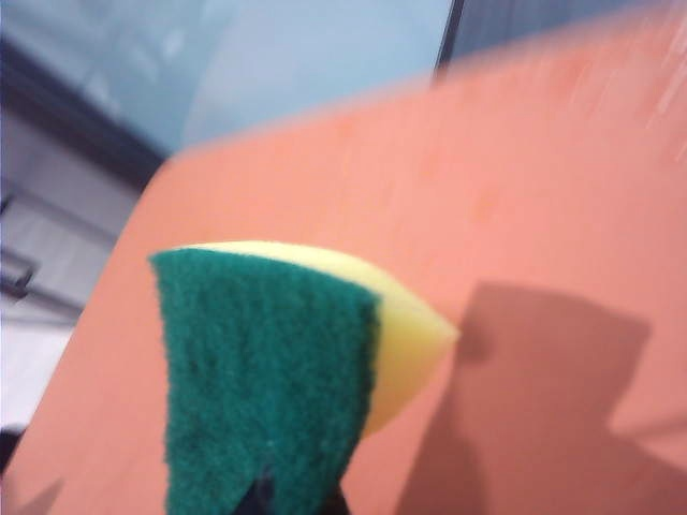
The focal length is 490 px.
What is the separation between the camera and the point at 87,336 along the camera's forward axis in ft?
1.42

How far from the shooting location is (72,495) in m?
0.34

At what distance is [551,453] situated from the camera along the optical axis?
173 mm

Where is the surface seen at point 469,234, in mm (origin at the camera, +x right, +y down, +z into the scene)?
(59, -11, 241)

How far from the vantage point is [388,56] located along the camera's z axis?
1152 mm

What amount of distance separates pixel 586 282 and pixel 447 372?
68 mm

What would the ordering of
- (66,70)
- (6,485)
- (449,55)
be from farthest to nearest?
(449,55) > (66,70) > (6,485)

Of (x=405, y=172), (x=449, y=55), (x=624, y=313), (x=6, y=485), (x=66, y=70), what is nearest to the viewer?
(x=624, y=313)

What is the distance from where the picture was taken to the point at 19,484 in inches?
15.34

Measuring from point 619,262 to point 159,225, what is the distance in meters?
0.38

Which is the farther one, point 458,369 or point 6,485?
point 6,485

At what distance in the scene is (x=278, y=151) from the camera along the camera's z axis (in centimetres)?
38.6

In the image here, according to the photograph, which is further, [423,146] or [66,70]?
[66,70]

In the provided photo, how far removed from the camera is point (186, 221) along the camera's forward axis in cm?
42.3

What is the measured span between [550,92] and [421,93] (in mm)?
87

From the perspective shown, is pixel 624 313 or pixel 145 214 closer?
pixel 624 313

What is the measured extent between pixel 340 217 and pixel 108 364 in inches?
9.11

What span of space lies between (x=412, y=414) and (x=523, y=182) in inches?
4.79

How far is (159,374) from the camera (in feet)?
1.12

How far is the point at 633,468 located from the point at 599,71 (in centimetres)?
18.6

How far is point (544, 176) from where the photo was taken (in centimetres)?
23.2

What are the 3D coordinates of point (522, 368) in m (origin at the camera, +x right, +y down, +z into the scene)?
(0.068, 0.045, 0.194)

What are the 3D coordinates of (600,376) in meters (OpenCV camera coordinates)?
(0.090, 0.043, 0.176)
